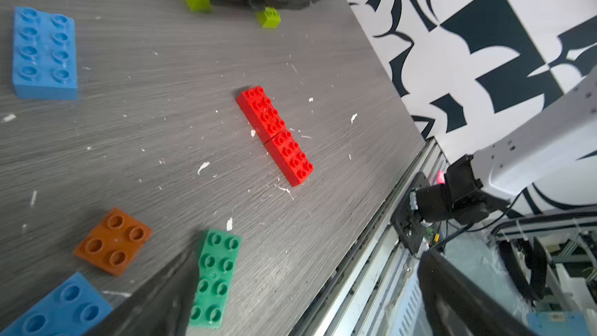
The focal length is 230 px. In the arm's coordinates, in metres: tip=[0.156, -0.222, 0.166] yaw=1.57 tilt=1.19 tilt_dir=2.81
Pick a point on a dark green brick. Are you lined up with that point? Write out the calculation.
Dark green brick: pixel (215, 279)
Spot straight below the gripper: (187, 285)
Error right in the picture ≈ 0.015 m
Error up in the picture ≈ 0.003 m
Picture right, in the arm's axes = (cos(yaw), sin(yaw)) = (cos(1.57), sin(1.57)) = (0.001, 1.000)
Picture up, in the arm's axes = (-sin(yaw), cos(yaw)) = (-1.000, 0.001)
Move = error right × picture right + error up × picture up = 0.015 × (0.001, 1.000) + 0.003 × (-1.000, 0.001) = (-0.003, 0.015) m
Goal = tip + move = (0.156, -0.222) + (-0.003, 0.015) = (0.153, -0.207) m
Distance to move = √((-0.003)² + 0.015²) = 0.015 m
Lined up (within 0.02 m)? 0.015 < 0.02, so yes
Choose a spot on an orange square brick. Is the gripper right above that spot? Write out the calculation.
Orange square brick: pixel (113, 241)
Spot straight below the gripper: (187, 285)
Error right in the picture ≈ -0.061 m
Error up in the picture ≈ 0.020 m
Picture right, in the arm's axes = (cos(yaw), sin(yaw)) = (cos(1.57), sin(1.57)) = (0.001, 1.000)
Picture up, in the arm's axes = (-sin(yaw), cos(yaw)) = (-1.000, 0.001)
Move = error right × picture right + error up × picture up = -0.061 × (0.001, 1.000) + 0.020 × (-1.000, 0.001) = (-0.020, -0.061) m
Goal = tip + move = (0.156, -0.222) + (-0.020, -0.061) = (0.136, -0.283) m
Distance to move = √((-0.020)² + (-0.061)²) = 0.064 m
Lined up (within 0.02 m)? 0.064 ≥ 0.02, so no
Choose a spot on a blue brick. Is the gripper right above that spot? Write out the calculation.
Blue brick: pixel (51, 315)
Spot straight below the gripper: (187, 285)
Error right in the picture ≈ -0.075 m
Error up in the picture ≈ -0.017 m
Picture right, in the arm's axes = (cos(yaw), sin(yaw)) = (cos(1.57), sin(1.57)) = (0.001, 1.000)
Picture up, in the arm's axes = (-sin(yaw), cos(yaw)) = (-1.000, 0.001)
Move = error right × picture right + error up × picture up = -0.075 × (0.001, 1.000) + (-0.017) × (-1.000, 0.001) = (0.017, -0.075) m
Goal = tip + move = (0.156, -0.222) + (0.017, -0.075) = (0.173, -0.297) m
Distance to move = √(0.017² + (-0.075)²) = 0.077 m
Lined up (within 0.02 m)? 0.077 ≥ 0.02, so no
